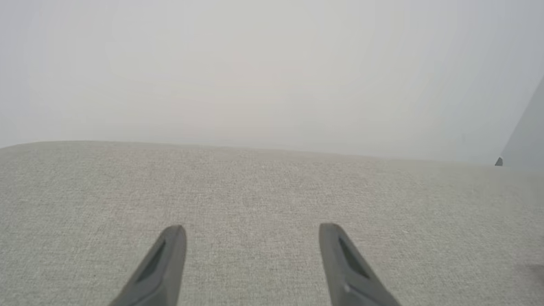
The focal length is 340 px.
Prompt: Estimate how far from the lens the surface at [455, 103] is.
Response: 26.5 inches.

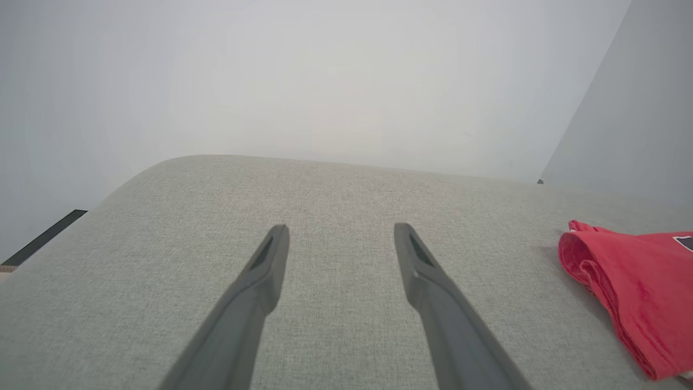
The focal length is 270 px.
Prompt: Estimate how far from the lens the surface at [291, 281] is.
Response: 9.3 inches.

